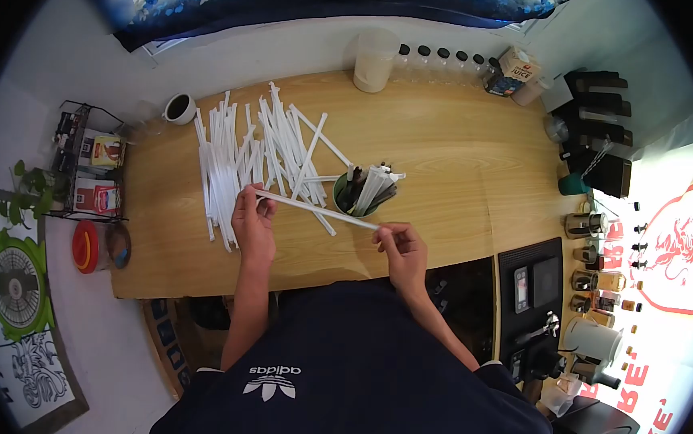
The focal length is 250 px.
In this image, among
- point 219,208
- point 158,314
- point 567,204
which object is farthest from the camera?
point 158,314

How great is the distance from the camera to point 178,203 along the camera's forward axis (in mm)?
549

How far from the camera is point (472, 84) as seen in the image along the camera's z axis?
0.61m

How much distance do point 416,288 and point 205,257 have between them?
0.48 m

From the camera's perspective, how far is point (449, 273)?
133.0 centimetres

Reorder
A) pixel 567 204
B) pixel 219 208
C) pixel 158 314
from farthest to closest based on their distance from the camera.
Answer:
1. pixel 158 314
2. pixel 567 204
3. pixel 219 208

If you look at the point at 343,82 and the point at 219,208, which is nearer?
the point at 219,208

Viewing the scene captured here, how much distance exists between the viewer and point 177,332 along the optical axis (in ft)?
2.39

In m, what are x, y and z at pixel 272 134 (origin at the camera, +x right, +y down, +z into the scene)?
(-0.178, -0.200, 0.554)

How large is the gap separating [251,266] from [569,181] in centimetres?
95.5

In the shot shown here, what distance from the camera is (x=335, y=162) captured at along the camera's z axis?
0.56m

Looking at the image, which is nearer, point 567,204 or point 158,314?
point 567,204

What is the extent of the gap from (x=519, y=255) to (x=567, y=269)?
0.28 m

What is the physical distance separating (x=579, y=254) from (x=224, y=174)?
1134 mm

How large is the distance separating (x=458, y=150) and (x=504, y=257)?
310 mm

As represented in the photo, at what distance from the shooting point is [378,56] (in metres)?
0.47

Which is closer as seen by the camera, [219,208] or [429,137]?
[219,208]

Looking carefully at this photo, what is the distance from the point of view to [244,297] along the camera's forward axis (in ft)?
1.18

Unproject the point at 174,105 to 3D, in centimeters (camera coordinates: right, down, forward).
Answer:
(-45.8, -30.9, 49.5)

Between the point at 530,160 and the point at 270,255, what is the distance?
30.22 inches

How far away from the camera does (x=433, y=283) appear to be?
1309 mm

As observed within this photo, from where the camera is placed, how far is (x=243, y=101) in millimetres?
567

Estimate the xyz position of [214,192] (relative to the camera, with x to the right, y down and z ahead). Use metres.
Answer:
(-0.314, -0.064, 0.529)
